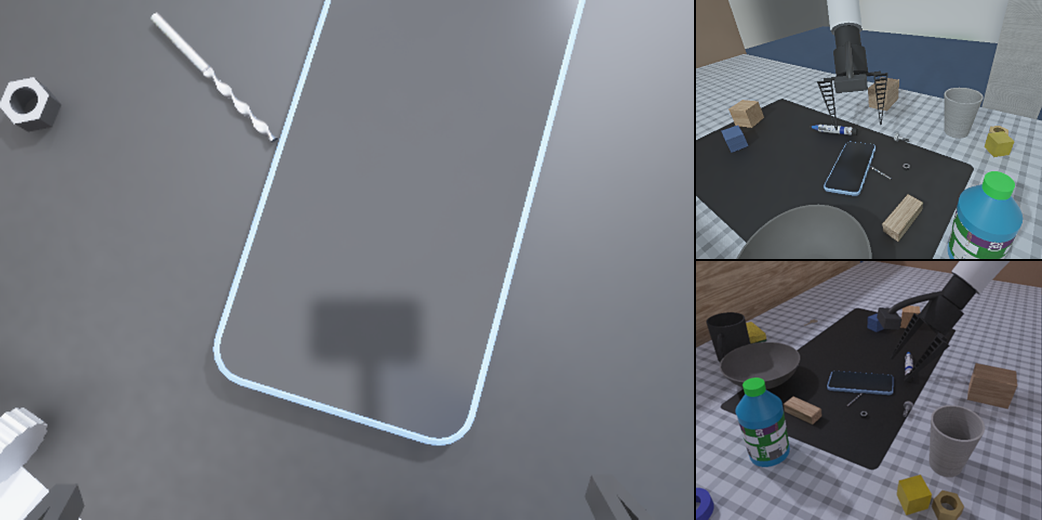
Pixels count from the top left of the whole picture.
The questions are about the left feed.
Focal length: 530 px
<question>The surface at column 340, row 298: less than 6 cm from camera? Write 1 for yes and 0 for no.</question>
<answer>0</answer>
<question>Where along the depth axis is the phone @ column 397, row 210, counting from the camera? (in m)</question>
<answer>0.145 m.</answer>
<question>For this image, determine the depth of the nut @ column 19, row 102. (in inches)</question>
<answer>6.2 in.</answer>
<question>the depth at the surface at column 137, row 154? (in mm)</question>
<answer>158 mm.</answer>
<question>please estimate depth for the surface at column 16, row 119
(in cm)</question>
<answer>15.3 cm.</answer>
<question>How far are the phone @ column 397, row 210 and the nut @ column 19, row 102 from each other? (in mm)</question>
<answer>117 mm.</answer>
